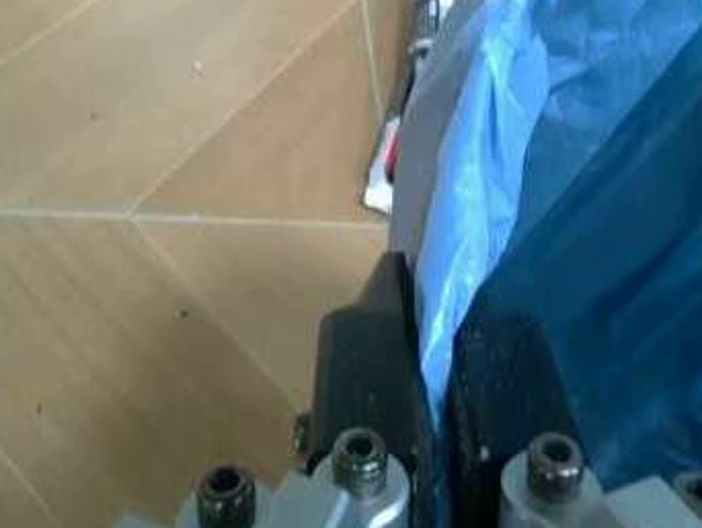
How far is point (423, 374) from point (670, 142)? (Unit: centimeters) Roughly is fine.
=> They're about 12 cm apart.
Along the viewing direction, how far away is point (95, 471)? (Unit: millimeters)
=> It's about 417 mm away.
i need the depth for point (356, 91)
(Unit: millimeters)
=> Around 599 mm.
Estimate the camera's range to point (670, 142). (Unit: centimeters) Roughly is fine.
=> Somewhere near 19 cm.
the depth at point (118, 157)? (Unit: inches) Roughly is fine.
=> Close to 20 in.
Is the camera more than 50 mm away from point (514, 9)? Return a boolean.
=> true
